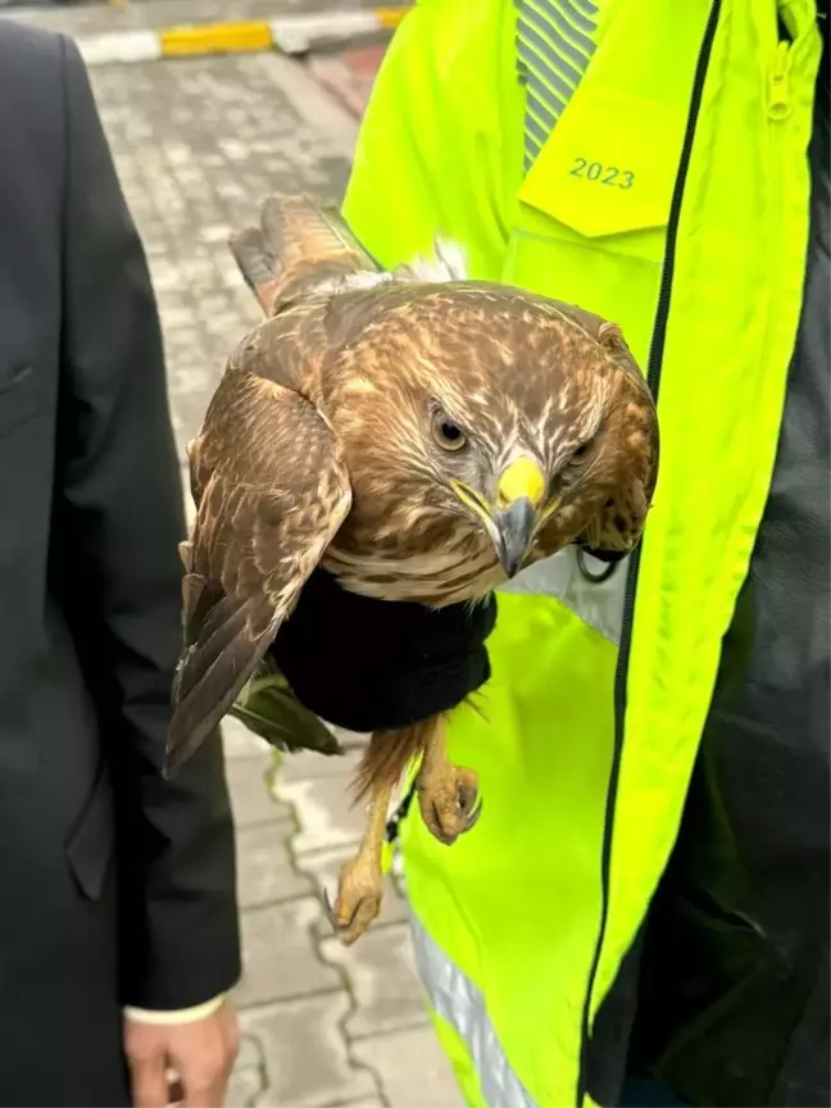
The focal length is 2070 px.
Input: the camera and the suit sleeve seen at (132, 587) more than 2000 mm apart?
(A) Yes
(B) No
Output: (B) No
Input: What is the direct line distance between the point at (607, 178) and the black glove seen at (381, 657)?
(A) 139 mm
(B) 572 mm
(C) 282 mm
Output: (C) 282 mm
Input: What's the range from the camera to the black glove seen at (381, 657)?
(A) 1673 mm
(B) 546 mm
(C) 956 mm
Output: (C) 956 mm
Input: In terms of distance to the camera, which is greater: the point at (359, 672) or the point at (44, 73)?
(A) the point at (359, 672)
(B) the point at (44, 73)
Output: (B) the point at (44, 73)
